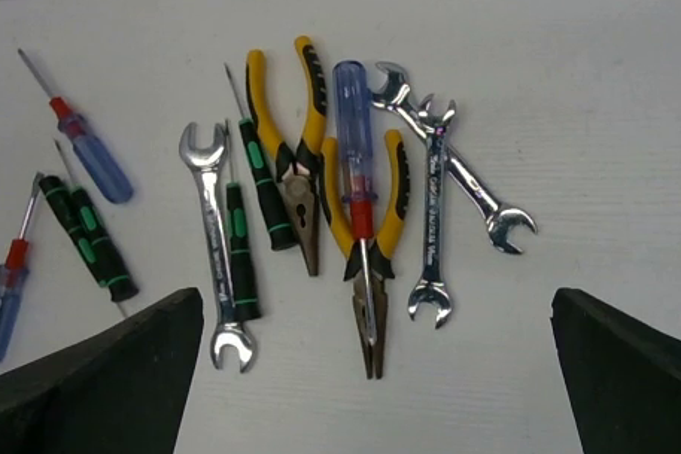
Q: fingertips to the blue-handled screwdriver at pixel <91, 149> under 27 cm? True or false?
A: false
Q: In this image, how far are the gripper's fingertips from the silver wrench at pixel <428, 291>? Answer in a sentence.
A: Right now, the silver wrench at pixel <428, 291> is 23.6 cm from the gripper tips.
